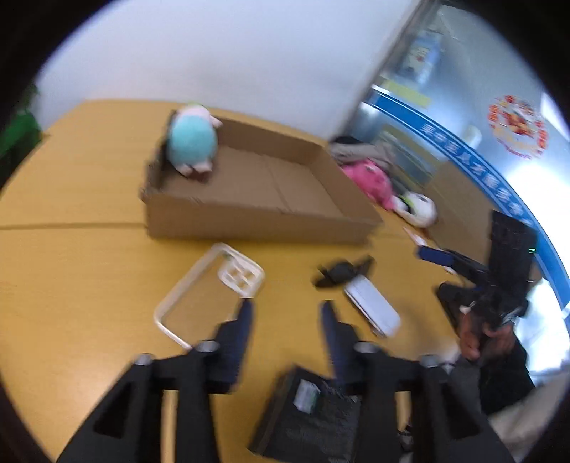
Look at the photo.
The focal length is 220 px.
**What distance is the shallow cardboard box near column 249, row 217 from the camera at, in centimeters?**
approximately 28.7 centimeters

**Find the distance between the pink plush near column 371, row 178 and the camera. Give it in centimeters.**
approximately 67.1 centimeters

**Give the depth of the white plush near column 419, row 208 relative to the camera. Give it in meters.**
approximately 0.717 meters

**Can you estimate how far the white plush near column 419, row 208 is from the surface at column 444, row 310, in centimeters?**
approximately 41.5 centimeters

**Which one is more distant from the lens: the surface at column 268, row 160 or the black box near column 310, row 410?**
the surface at column 268, row 160

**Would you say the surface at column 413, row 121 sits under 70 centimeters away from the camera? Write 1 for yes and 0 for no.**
0

